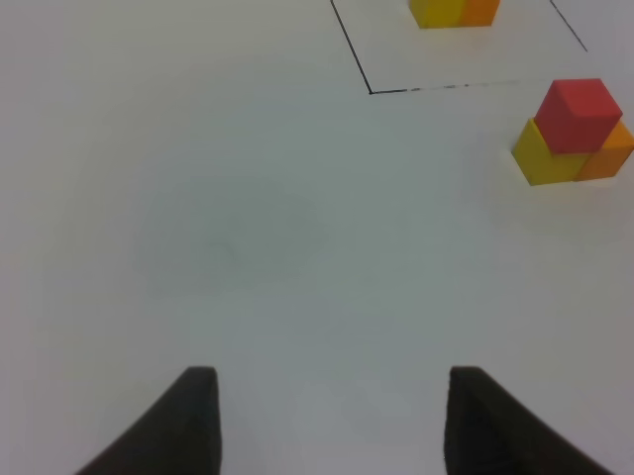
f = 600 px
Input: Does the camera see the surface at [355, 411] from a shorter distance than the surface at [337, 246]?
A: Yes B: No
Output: A
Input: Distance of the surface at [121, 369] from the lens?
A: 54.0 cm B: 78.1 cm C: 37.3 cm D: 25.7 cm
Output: C
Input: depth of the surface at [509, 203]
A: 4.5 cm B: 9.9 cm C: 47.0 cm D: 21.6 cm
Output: C
